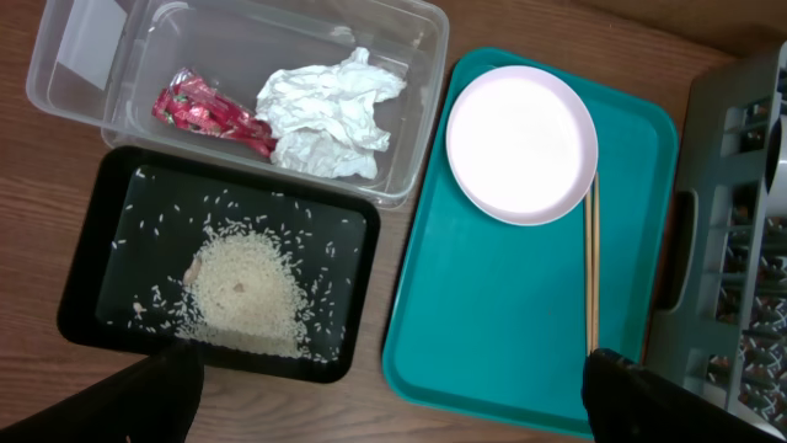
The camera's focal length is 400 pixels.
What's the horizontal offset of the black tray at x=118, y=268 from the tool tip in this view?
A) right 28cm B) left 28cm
B
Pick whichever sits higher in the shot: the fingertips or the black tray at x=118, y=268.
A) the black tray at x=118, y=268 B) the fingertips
A
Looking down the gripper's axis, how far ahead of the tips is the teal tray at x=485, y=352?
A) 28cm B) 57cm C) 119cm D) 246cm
A
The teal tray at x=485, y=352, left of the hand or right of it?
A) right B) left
A
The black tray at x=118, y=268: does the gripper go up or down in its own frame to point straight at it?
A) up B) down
B
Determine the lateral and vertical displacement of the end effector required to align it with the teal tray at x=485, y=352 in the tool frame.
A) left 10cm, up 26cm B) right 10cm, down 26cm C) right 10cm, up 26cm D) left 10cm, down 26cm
B
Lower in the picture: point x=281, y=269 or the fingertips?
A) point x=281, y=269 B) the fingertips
B
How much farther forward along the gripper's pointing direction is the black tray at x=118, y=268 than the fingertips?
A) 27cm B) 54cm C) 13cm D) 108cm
A
